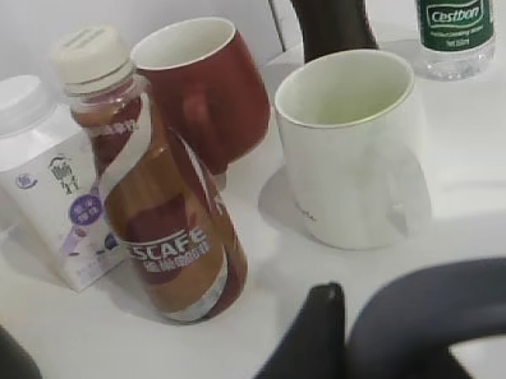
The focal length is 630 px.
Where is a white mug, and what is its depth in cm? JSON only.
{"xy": [352, 141], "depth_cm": 32.0}
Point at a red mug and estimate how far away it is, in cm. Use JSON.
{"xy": [203, 89], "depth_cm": 43.0}
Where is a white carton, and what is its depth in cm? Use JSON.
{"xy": [38, 179], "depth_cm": 34.6}
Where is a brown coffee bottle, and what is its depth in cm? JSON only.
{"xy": [160, 193], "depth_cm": 29.9}
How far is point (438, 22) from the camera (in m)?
0.470
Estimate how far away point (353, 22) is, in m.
0.462
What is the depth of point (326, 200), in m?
0.347
